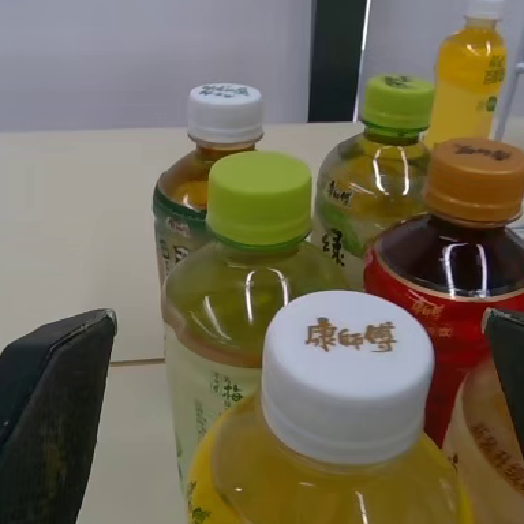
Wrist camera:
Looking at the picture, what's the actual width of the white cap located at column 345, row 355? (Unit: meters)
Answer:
0.028 m, roughly.
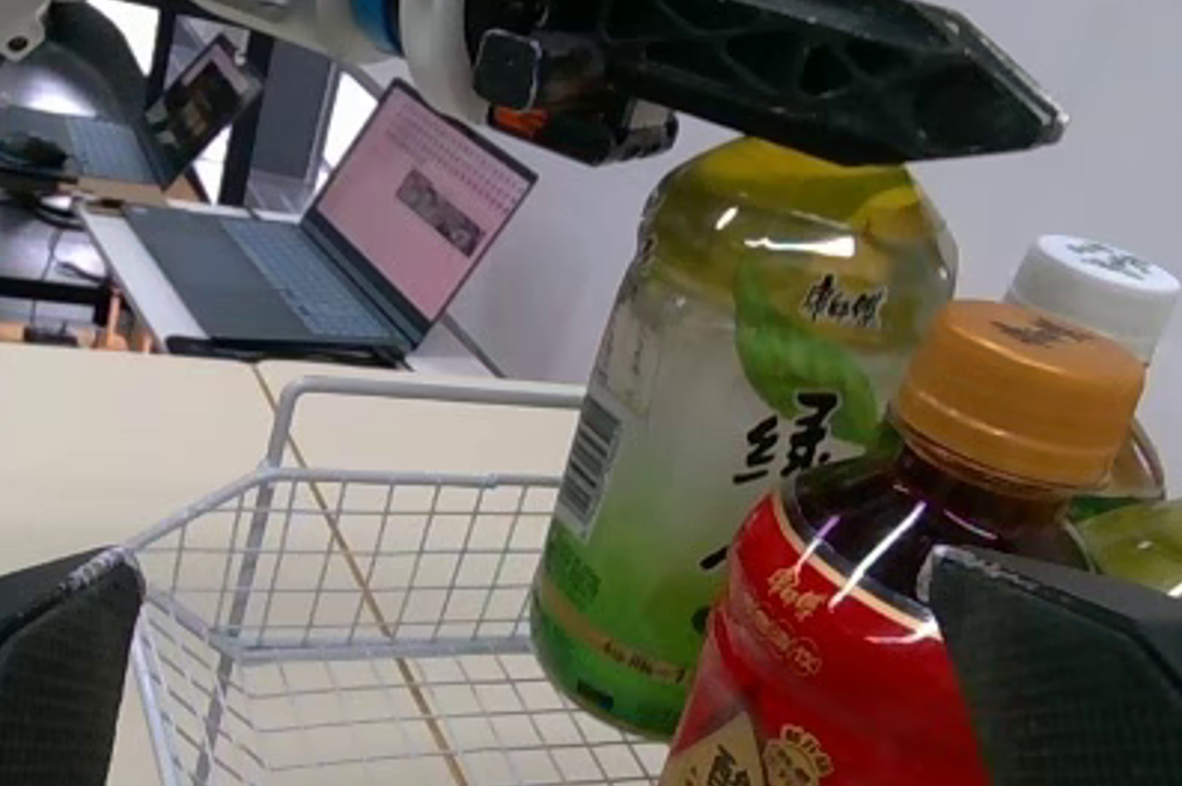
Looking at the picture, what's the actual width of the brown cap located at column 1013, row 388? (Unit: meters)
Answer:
0.029 m, roughly.
